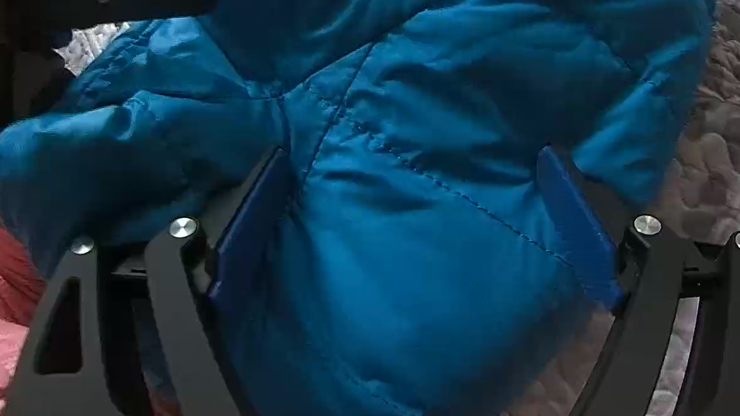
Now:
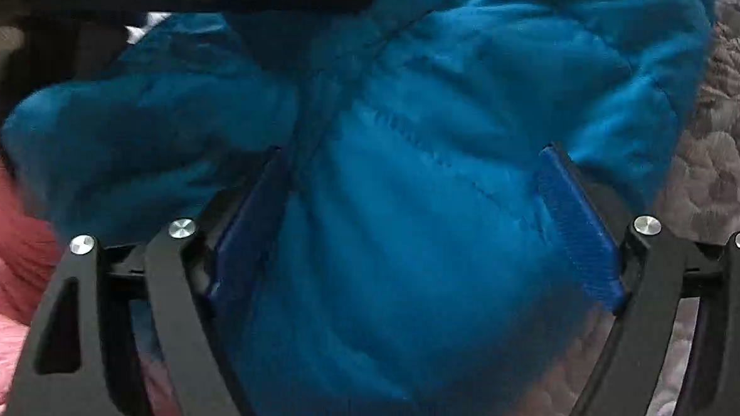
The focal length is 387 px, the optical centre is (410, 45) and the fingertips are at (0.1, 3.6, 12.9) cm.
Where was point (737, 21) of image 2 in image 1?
[735, 23]
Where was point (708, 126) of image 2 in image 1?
[702, 127]
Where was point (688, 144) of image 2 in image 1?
[684, 144]
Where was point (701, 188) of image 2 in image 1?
[693, 189]
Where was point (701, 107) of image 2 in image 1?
[697, 108]
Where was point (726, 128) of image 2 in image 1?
[719, 130]
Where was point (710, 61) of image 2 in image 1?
[708, 61]
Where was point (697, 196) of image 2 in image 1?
[688, 197]
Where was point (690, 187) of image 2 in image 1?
[683, 187]
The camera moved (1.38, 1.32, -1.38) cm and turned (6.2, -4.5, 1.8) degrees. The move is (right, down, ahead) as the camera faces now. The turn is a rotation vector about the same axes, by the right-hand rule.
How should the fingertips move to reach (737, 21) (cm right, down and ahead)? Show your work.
In image 1: (735, 23)
Lens distortion: too large to triangulate
Estimated depth ≈ 18.1 cm
Right of the camera ≈ 21.0 cm
Down from the camera ≈ -1.5 cm
Offset = (right, down, depth) − fingertips = (21.0, -1.5, 18.1) − (0.1, 3.6, 12.9) = (20.9, -5.1, 5.2) cm
Between the fingers? no
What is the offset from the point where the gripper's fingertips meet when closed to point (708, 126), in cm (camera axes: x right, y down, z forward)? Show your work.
In image 1: (702, 127)
Lens distortion: too large to triangulate
Estimated depth ≈ 15.9 cm
Right of the camera ≈ 16.1 cm
Down from the camera ≈ 4.4 cm
Offset = (right, down, depth) − fingertips = (16.1, 4.4, 15.9) − (0.1, 3.6, 12.9) = (16.0, 0.8, 3.0) cm
Between the fingers? no
